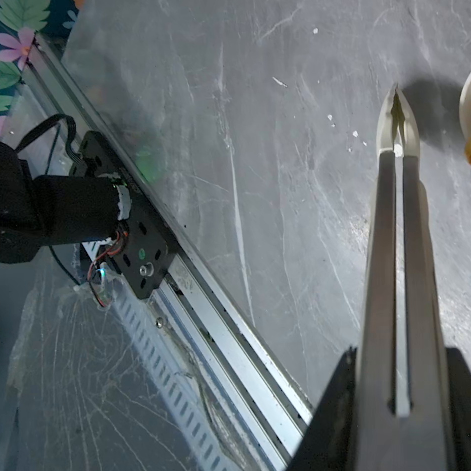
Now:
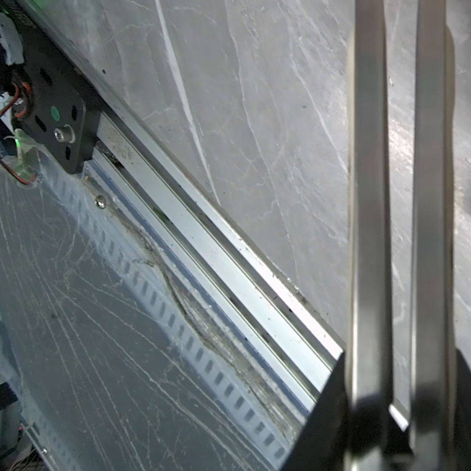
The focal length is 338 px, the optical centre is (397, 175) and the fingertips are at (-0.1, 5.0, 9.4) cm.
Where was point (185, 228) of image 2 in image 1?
[224, 345]
